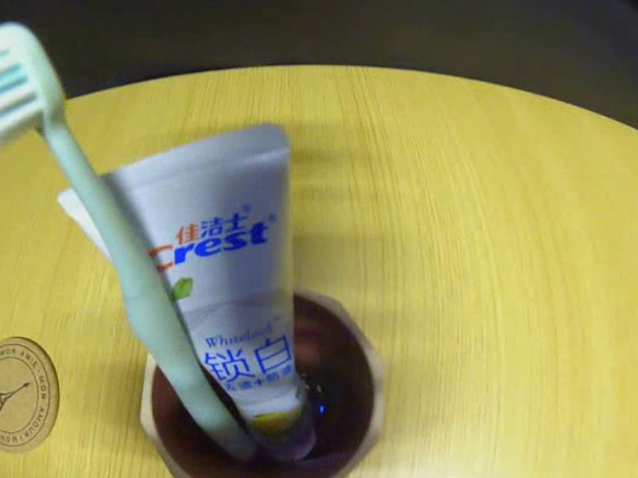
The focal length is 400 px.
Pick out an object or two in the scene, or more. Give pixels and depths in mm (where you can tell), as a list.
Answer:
- round coaster [15, 394]: 186 mm
- toothpaste [224, 269]: 87 mm
- desk [538, 366]: 204 mm
- toothbrush [110, 220]: 71 mm
- cup [342, 395]

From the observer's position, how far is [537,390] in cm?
19.6

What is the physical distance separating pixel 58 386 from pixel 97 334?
5.0 centimetres

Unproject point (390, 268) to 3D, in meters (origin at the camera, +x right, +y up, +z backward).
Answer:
(0.044, -0.019, -0.235)

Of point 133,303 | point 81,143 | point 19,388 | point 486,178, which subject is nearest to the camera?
point 133,303

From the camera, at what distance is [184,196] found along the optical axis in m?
0.08

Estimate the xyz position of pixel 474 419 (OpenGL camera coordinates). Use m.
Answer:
(0.095, -0.107, -0.189)

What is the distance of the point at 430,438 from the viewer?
184 millimetres

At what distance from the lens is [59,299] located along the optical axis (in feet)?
0.74

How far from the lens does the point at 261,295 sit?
93 millimetres

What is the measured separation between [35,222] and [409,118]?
0.32 metres

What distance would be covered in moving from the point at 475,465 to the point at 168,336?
19.4 cm

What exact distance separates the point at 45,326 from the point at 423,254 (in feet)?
0.85

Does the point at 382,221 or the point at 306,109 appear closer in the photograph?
the point at 382,221

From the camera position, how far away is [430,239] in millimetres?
246

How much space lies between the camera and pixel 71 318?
0.22 meters

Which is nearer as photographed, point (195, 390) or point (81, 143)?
point (195, 390)

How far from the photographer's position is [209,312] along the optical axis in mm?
90
